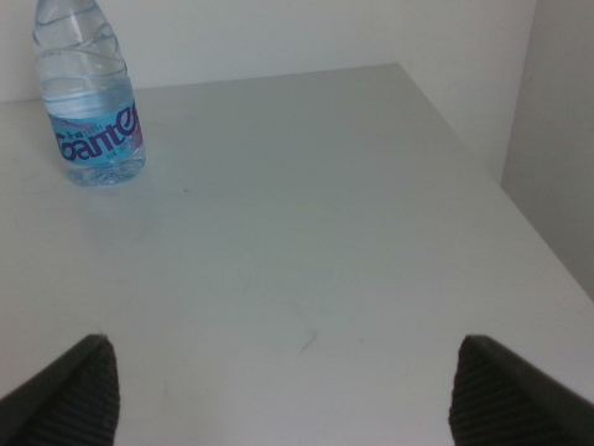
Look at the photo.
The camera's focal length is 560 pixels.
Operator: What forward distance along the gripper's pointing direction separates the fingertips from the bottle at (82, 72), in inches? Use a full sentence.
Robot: Along where the gripper points, the separation between its tips and the bottle at (82, 72) is 12.6in.
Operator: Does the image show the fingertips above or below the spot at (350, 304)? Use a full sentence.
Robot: In the image, the fingertips are below the spot at (350, 304).
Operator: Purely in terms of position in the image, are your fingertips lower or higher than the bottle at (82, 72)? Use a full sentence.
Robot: In the image, the fingertips appear lower than the bottle at (82, 72).
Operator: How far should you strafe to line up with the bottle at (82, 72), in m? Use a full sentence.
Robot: The TCP must translate sideways to align with the bottle at (82, 72), by 0.134m left.
